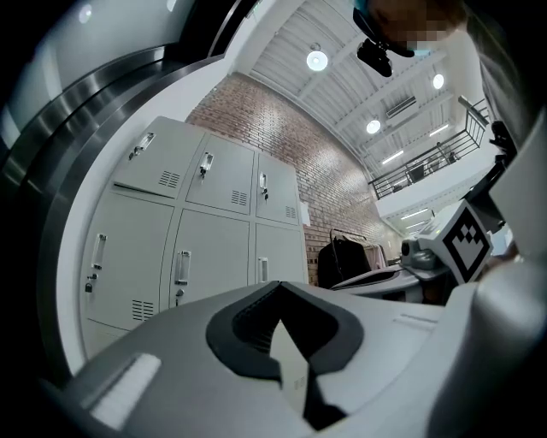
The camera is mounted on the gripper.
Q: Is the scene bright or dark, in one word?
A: Bright
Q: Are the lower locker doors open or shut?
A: They look shut.
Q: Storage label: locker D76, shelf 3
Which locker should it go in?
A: It should go in locker D76.
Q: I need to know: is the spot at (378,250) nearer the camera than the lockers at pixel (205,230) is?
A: No.
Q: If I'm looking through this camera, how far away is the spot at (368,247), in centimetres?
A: 139.0
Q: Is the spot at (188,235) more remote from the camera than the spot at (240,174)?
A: No.
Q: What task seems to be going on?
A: Possibly opening or closing a locker
